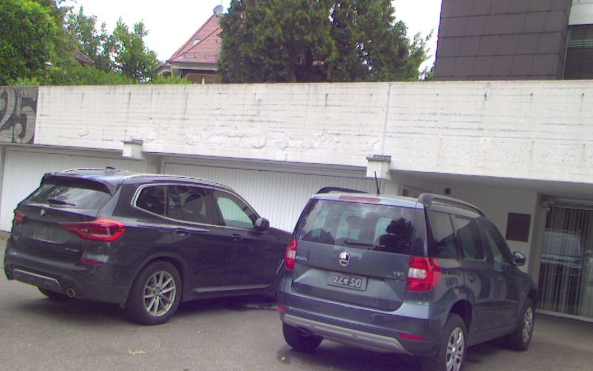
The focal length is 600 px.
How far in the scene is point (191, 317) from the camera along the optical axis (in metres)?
7.26

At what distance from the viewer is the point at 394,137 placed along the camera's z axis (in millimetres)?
9369

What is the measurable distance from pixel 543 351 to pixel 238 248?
13.4 feet

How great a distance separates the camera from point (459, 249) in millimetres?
4969

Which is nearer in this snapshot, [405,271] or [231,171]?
[405,271]

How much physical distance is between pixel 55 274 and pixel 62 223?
1.71ft

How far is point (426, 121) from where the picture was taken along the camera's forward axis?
911cm

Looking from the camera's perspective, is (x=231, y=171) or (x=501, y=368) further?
(x=231, y=171)

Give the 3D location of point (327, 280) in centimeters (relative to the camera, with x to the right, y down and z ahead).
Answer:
(29, 85, 548)

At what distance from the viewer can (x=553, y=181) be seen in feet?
26.7

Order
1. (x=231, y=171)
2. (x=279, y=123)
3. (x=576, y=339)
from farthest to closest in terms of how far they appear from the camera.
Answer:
(x=231, y=171), (x=279, y=123), (x=576, y=339)

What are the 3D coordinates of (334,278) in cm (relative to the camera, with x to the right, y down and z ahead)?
(35, 82, 542)

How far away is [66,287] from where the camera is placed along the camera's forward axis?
6013mm

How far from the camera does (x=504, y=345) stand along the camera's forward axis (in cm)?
758

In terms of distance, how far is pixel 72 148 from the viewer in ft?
43.7

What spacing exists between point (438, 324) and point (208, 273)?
10.5 ft

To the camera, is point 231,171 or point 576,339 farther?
point 231,171

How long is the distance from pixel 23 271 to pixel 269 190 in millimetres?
5505

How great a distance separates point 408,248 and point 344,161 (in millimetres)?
4797

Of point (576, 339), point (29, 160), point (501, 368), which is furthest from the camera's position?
point (29, 160)

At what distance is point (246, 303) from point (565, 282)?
5864 millimetres

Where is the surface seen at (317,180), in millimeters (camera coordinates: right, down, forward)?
(373, -75, 10700)

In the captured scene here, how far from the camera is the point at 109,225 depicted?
20.2 feet
